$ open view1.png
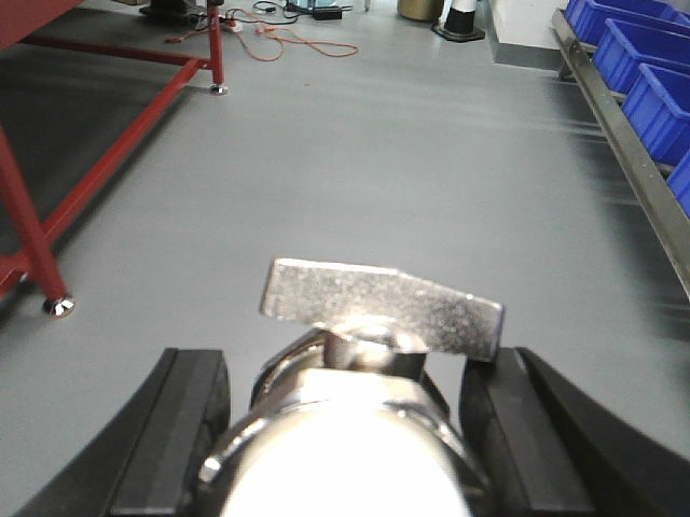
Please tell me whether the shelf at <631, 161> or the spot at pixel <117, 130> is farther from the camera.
the spot at pixel <117, 130>

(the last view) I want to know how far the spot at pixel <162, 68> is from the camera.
2.52 m

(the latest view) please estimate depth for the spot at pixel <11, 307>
1.42 m

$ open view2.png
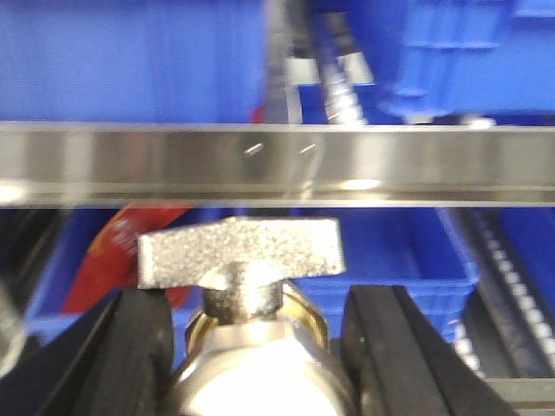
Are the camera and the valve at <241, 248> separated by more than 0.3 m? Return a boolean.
false

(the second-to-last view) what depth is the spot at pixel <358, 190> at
1.95 m

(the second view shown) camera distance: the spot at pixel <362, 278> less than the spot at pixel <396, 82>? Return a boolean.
false

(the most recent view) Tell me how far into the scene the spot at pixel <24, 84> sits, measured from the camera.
0.49 m

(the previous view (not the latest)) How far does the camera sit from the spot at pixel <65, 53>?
2.55 m

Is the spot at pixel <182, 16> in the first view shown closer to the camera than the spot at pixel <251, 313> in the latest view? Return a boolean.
false

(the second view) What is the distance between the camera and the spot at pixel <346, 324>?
0.11 m

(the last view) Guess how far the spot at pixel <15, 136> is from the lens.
0.50 m

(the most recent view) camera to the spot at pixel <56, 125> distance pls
0.50 m

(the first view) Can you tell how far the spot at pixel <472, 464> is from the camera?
0.10 m

